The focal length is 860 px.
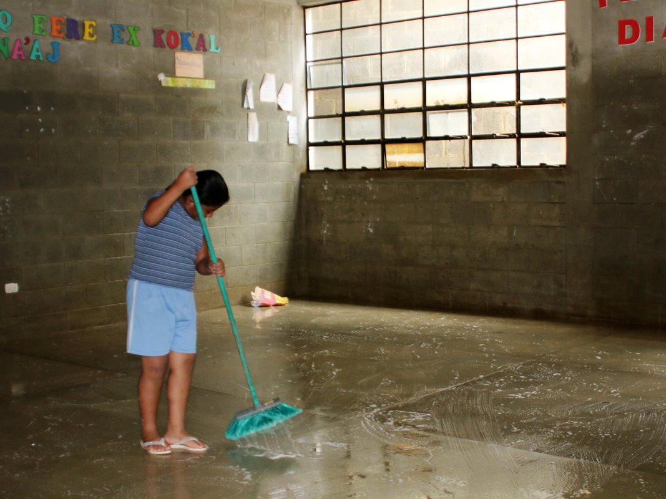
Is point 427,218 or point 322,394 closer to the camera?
point 322,394

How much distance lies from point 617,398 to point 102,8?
539 cm

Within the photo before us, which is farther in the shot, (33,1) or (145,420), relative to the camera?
(33,1)

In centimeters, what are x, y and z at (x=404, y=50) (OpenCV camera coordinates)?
(72, -200, 859)

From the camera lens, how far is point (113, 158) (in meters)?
7.69

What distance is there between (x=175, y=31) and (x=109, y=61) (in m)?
0.79

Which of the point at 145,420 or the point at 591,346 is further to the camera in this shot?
the point at 591,346

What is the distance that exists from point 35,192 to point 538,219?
4.38m

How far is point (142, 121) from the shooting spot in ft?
25.9

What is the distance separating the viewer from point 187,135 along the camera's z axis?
8244 millimetres

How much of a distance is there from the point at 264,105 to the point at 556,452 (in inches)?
230

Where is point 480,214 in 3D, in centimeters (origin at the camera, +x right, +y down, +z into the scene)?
(139, -33, 806)

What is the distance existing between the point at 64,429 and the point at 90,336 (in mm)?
2792

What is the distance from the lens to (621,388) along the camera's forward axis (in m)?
5.12

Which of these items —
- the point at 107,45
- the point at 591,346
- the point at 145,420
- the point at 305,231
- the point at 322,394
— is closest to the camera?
the point at 145,420

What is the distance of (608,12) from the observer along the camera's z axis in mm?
7156

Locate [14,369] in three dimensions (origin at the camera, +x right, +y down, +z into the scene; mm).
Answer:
(-2232, 841, 6000)

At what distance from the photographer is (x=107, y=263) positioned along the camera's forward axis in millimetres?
7690

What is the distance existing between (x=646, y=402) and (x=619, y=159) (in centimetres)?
294

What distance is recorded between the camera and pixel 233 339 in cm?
694

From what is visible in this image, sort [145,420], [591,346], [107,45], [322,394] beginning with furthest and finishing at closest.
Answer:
[107,45] > [591,346] > [322,394] > [145,420]

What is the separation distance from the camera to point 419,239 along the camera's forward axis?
8.48 m

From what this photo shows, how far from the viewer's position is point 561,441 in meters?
4.11
